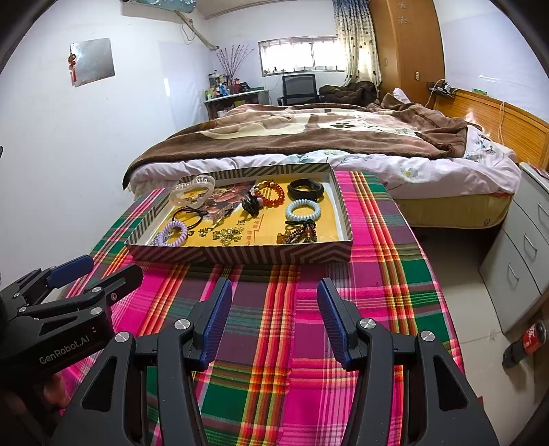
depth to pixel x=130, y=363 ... 52 mm.
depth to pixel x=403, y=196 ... 596 mm.
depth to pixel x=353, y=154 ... 623 mm.
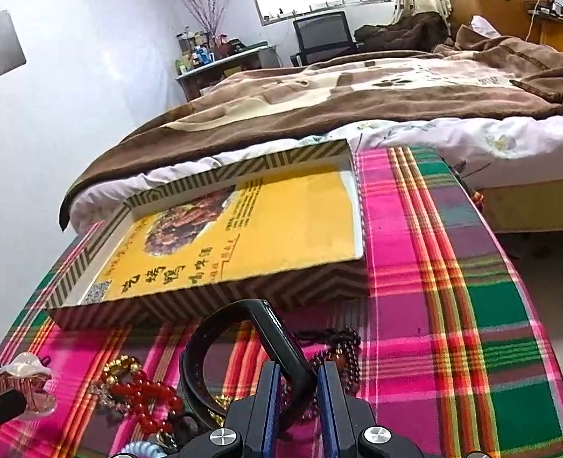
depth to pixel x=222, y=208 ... 390 mm.
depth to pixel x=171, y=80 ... 2406 mm.
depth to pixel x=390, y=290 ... 216 mm.
